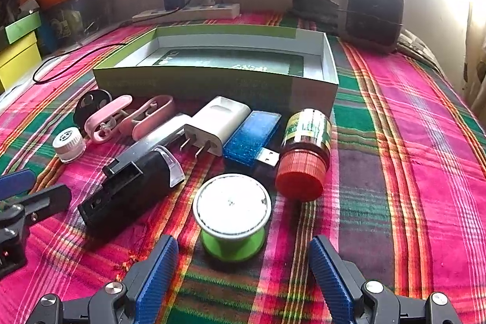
Is the green-and-white spool broader than 10 mm?
Answer:
yes
Which is it for the green-and-white spool to reach the green box located at x=277, y=65: farther from the camera, or closer to it?
Answer:
farther
With the green-and-white spool as the fixed target, is the green box located at x=277, y=65 moved down or up in the image?
Answer:
down
